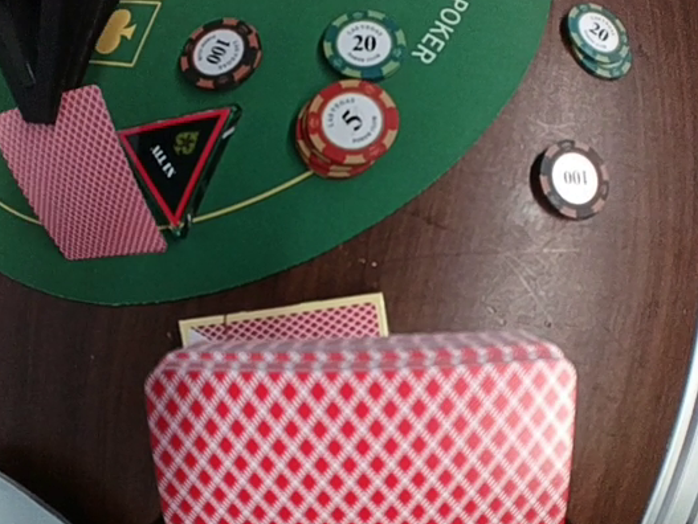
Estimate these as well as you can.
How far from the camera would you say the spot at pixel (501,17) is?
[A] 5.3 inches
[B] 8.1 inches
B
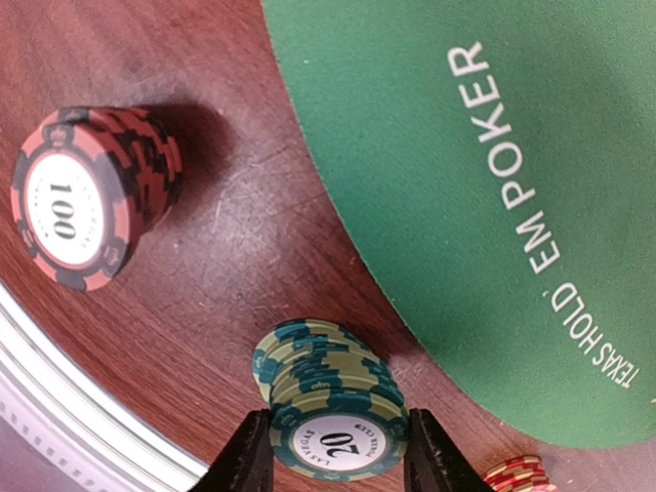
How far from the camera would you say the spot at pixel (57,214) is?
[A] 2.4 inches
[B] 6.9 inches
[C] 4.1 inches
A
